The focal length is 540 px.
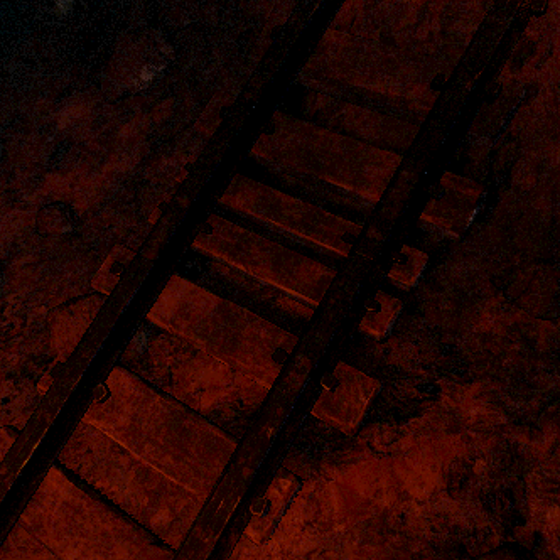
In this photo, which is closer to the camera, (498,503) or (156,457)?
(498,503)

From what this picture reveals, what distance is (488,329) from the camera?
6.11 ft

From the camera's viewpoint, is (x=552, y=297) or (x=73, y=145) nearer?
(x=552, y=297)

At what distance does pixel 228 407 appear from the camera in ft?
6.30

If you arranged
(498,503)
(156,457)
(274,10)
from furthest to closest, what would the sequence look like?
(274,10)
(156,457)
(498,503)

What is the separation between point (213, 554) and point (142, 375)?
28.5 inches

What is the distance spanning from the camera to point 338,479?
67.0 inches

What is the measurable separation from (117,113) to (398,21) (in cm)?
141

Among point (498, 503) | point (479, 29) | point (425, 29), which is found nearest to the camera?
point (498, 503)

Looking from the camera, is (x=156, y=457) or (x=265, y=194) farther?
(x=265, y=194)

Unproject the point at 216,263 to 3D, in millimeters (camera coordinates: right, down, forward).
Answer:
(-261, -60, 2255)

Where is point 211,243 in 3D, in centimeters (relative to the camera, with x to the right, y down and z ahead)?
(-26, -13, 205)

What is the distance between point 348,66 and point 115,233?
1.22 m

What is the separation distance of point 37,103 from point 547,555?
2976mm

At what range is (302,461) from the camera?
1.76 m

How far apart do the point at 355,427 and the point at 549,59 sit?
150 cm

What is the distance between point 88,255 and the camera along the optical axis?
2.43m

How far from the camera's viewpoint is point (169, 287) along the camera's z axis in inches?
79.8

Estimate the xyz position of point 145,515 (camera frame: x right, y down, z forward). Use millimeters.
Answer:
(-454, 802, 1787)

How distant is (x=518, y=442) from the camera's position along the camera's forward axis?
1.66 m

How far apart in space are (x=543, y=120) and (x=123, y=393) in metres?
1.81

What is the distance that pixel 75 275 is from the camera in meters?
2.39

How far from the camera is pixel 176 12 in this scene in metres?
2.76
